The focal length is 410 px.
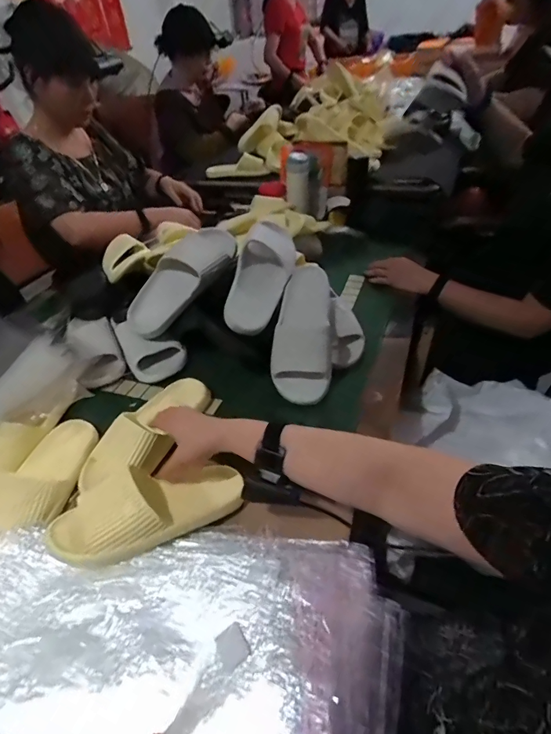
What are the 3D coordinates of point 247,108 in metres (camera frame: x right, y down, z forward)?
(-0.148, -1.388, 2.199)

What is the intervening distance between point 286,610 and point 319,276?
23.13 inches

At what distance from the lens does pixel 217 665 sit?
41.8cm

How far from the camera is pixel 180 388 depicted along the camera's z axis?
0.745 metres

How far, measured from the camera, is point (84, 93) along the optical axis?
116.7 cm

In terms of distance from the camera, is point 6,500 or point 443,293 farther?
point 443,293

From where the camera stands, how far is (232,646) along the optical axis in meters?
0.426

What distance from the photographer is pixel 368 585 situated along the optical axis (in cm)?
49.6

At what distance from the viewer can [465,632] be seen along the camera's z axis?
0.578 metres

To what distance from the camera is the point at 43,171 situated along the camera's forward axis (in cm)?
117.2

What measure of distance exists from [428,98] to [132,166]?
111.2cm

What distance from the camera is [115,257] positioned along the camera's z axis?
97.0cm

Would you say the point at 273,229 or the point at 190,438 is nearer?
the point at 190,438

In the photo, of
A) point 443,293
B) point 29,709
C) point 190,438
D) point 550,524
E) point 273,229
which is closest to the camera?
point 550,524

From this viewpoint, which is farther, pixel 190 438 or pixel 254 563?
pixel 190 438

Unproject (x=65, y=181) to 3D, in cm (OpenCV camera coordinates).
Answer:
(-62.7, -55.6, 122.7)

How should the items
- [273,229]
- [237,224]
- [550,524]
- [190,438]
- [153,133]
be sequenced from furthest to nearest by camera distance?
[153,133], [237,224], [273,229], [190,438], [550,524]

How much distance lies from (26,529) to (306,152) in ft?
4.201

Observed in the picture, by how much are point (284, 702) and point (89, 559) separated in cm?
27.0

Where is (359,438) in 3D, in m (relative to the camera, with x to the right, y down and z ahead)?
(0.098, 0.083, 0.480)

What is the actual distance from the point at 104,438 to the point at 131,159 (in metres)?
1.362

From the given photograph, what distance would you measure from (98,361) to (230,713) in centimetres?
61.7

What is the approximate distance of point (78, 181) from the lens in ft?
4.200
